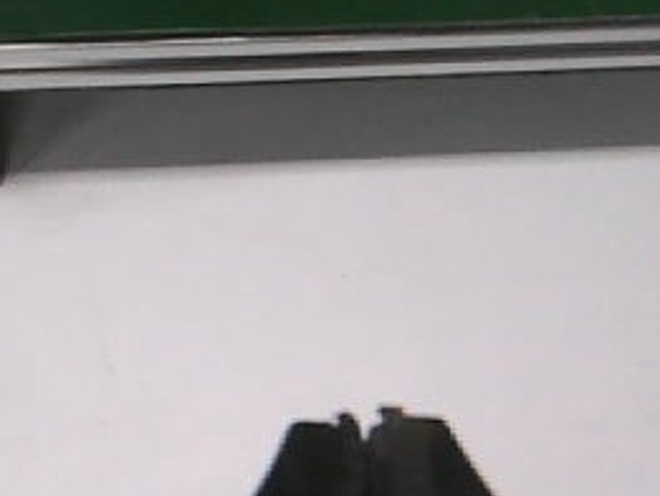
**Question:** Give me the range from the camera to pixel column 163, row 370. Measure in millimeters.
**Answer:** 326 millimetres, roughly.

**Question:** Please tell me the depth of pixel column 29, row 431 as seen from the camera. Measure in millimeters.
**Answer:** Depth: 318 millimetres.

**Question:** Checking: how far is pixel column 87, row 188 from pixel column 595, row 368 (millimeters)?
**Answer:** It's about 147 millimetres.

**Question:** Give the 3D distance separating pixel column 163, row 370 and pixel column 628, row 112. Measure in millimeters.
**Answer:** My estimate is 153 millimetres.

